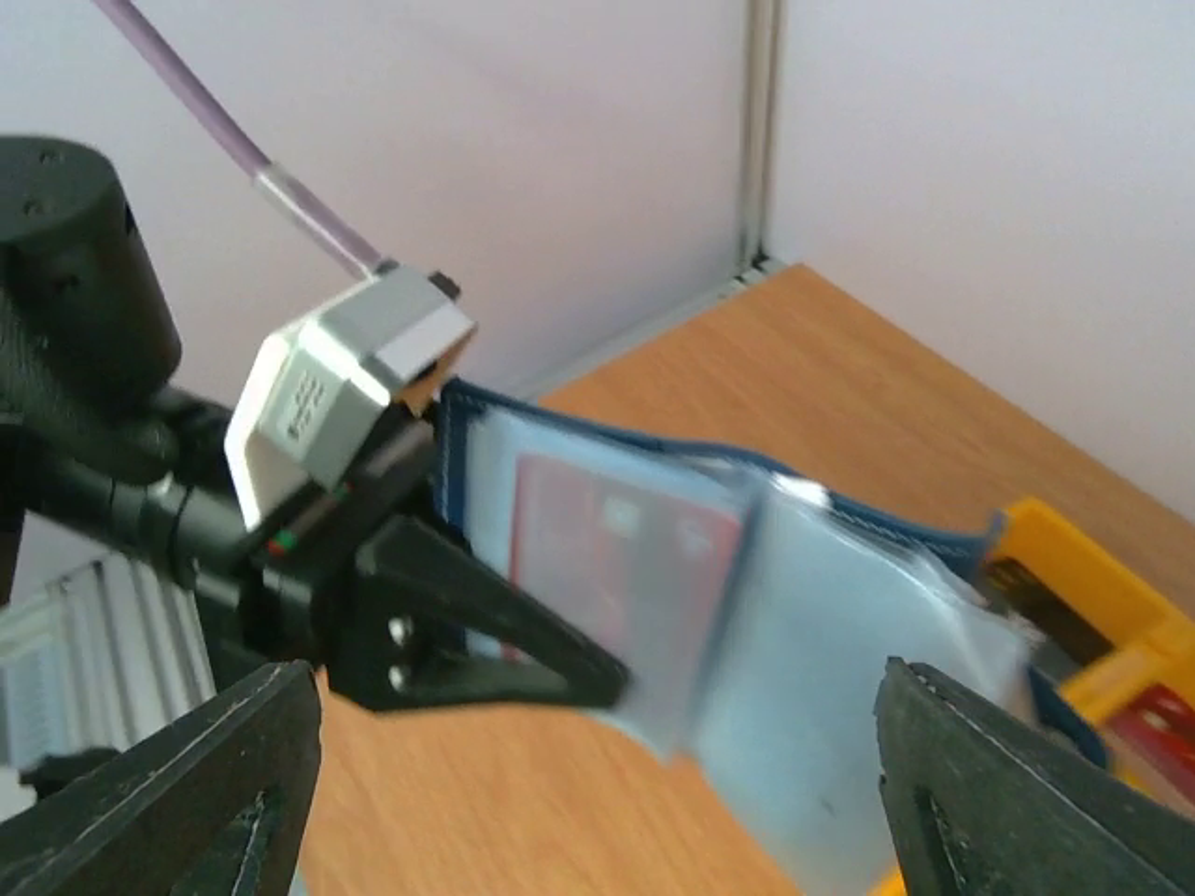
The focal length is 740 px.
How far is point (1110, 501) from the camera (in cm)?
59.9
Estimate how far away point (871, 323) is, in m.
0.765
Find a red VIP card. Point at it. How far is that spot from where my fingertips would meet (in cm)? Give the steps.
Where the fingertips would meet: pixel (597, 703), depth ≈ 9.5 cm
Red VIP card: pixel (628, 559), depth ≈ 17.9 cm
Ahead = object depth − fingertip depth = 17.9 − 9.5 = 8.4 cm
Right of the fingertips ≈ 0.8 cm
Down from the fingertips ≈ -0.5 cm
Total distance = √(ahead² + right² + down²) = √(8.4² + 0.8² + (-0.5)²) = 8.5 cm
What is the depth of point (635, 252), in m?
0.799
